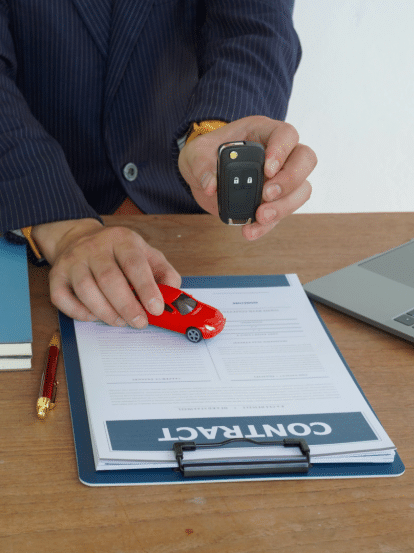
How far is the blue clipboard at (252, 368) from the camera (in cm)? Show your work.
Edges: (73, 444), (387, 433)
Real span ~ 26.4 cm
Span in the image = sqrt((387 - 73)**2 + (444 - 433)**2) = 314 px
Focal length ~ 650 px
Depth = focal length * real span / span in the image = 650 * 26.4 / 314 = 54.6 cm
